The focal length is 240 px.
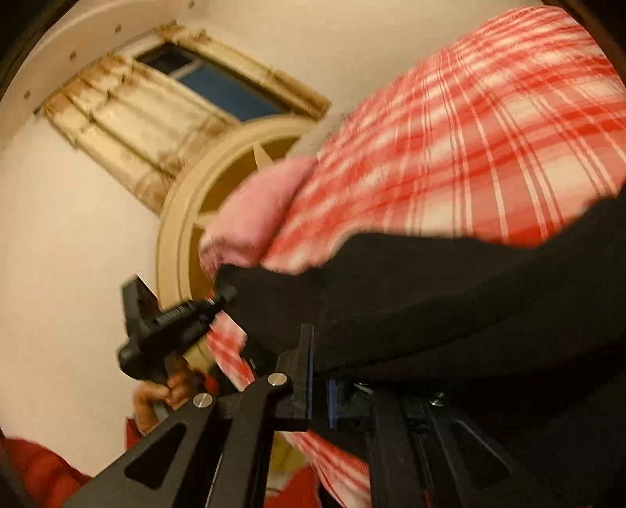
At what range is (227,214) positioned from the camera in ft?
2.689

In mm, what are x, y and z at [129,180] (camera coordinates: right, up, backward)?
(-1052, 503, -993)

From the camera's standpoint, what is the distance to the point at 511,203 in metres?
0.164

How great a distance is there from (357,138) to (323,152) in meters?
0.340

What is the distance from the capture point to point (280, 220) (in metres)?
0.878

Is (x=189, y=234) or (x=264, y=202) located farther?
(x=189, y=234)

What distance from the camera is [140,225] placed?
3.372 ft

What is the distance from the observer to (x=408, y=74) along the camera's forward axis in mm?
884

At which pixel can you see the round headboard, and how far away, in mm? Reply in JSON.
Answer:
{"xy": [184, 219], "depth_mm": 1111}

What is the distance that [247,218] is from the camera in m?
0.786

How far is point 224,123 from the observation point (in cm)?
136.3

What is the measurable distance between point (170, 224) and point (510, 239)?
130.3 cm

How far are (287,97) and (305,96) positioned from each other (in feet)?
0.518

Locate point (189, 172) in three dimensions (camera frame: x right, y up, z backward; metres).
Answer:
(-0.706, 0.546, -1.148)

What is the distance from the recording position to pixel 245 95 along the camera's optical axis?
1557 mm

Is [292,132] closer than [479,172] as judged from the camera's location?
No

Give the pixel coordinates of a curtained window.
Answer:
[187, 90]

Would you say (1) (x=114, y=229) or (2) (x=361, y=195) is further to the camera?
(1) (x=114, y=229)

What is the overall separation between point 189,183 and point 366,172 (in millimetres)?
1063
